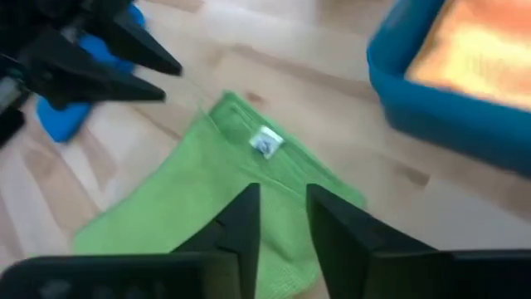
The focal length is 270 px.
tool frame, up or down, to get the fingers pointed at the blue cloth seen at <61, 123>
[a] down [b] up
a
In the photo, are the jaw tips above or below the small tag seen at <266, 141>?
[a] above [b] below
b
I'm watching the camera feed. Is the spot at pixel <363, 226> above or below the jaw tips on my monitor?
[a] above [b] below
b
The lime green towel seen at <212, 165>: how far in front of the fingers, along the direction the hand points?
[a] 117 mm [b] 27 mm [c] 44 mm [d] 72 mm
a
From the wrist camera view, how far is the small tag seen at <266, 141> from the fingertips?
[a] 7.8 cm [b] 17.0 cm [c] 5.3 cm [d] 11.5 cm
d
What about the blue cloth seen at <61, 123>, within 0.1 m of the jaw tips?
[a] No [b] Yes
a
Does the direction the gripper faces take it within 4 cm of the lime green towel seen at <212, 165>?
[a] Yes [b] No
b
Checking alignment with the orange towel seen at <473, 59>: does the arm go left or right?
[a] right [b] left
a
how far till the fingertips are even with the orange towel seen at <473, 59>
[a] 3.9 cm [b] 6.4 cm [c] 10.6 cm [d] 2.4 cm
b
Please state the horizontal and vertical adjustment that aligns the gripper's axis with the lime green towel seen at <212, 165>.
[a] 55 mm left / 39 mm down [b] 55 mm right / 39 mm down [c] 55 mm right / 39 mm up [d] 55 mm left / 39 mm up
a
